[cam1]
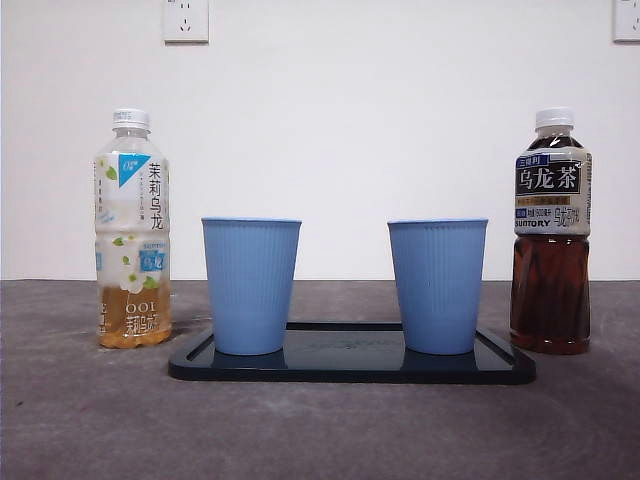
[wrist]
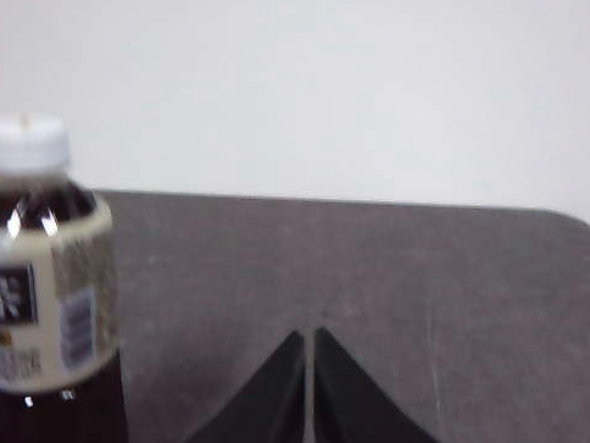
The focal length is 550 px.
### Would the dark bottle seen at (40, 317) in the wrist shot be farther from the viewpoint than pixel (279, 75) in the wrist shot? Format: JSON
{"answer": false}

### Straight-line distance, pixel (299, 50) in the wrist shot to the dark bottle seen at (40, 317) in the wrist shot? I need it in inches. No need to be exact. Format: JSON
{"answer_in": 20}

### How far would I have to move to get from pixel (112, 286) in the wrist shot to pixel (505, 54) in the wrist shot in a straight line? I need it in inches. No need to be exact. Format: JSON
{"answer_in": 23}

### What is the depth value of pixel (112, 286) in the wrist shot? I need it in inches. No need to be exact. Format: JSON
{"answer_in": 10}

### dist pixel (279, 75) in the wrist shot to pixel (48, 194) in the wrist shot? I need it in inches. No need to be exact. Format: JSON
{"answer_in": 19}

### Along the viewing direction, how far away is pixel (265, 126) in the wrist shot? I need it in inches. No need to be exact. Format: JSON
{"answer_in": 27}

